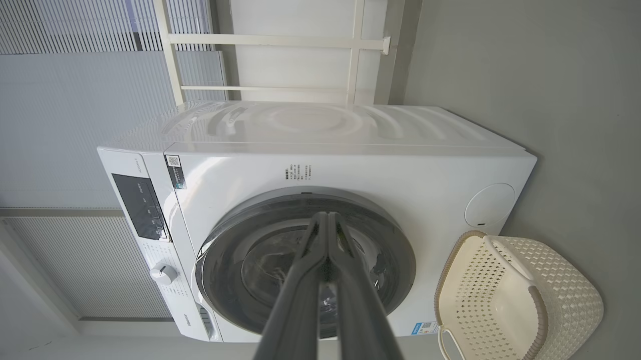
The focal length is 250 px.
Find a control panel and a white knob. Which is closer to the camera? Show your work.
Control panel: pixel (142, 205), depth ~ 42.9 cm
White knob: pixel (164, 274), depth ~ 49.0 cm
Depths: 42.9 < 49.0
Answer: control panel
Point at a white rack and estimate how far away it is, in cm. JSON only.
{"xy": [281, 40], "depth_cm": 78.2}
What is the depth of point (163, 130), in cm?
44.8
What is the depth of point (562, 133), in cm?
38.2
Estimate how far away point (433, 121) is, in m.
0.533
